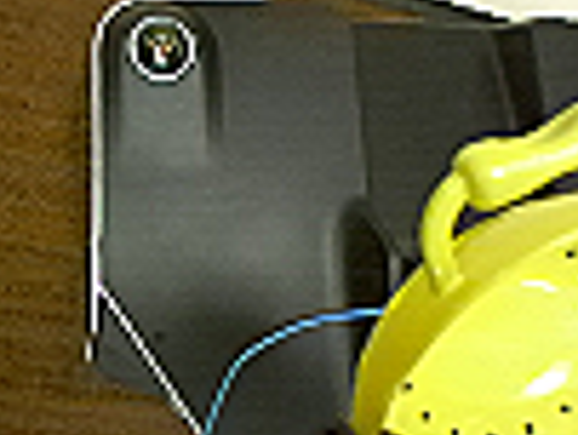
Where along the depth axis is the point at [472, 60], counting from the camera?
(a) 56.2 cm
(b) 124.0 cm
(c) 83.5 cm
a
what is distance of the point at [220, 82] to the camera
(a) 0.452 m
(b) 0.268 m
a
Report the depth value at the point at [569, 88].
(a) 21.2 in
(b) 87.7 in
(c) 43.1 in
a
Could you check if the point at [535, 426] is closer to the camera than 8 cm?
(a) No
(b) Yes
a
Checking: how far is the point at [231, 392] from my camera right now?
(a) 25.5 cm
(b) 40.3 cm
b
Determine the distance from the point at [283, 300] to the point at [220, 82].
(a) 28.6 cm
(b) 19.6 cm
b
